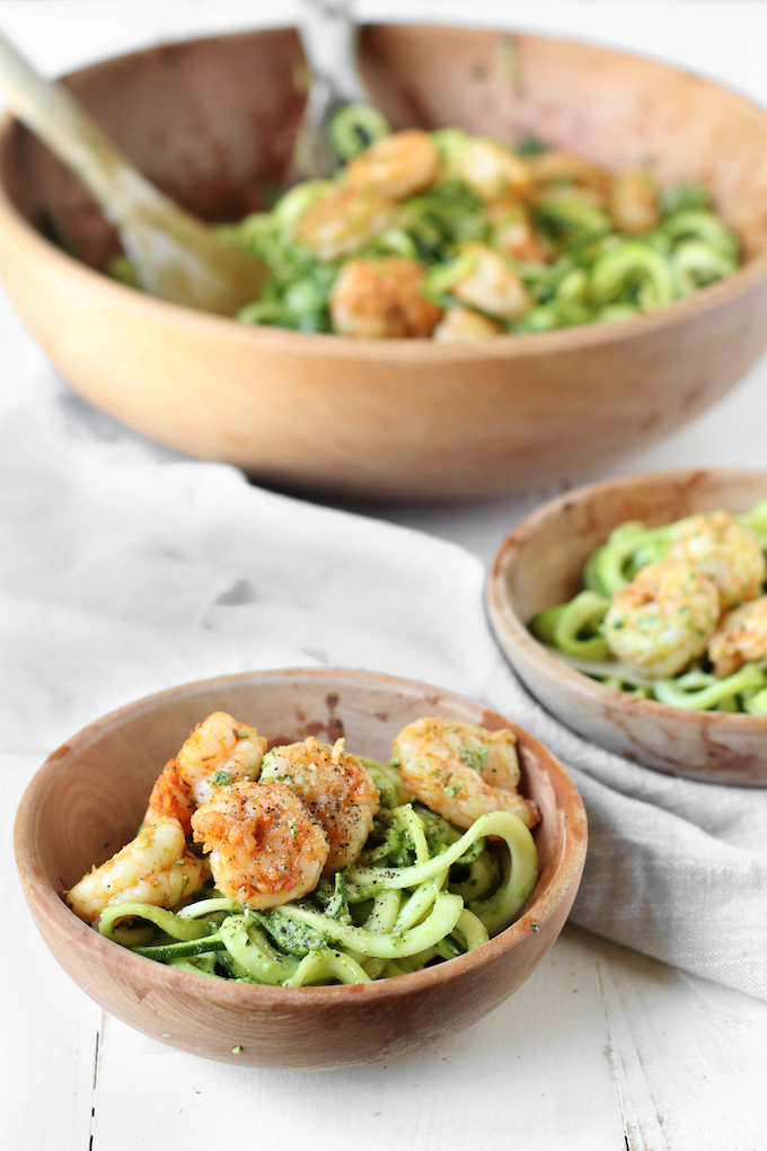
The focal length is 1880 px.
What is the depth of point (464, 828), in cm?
55.2
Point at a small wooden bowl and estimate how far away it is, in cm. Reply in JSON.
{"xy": [263, 1016], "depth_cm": 48.2}
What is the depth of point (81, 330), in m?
0.749
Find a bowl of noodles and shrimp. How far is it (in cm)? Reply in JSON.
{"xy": [300, 863], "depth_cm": 51.1}
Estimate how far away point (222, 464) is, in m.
0.757
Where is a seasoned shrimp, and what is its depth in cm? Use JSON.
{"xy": [463, 770], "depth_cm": 54.4}
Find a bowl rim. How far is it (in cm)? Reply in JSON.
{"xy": [281, 994], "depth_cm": 48.1}
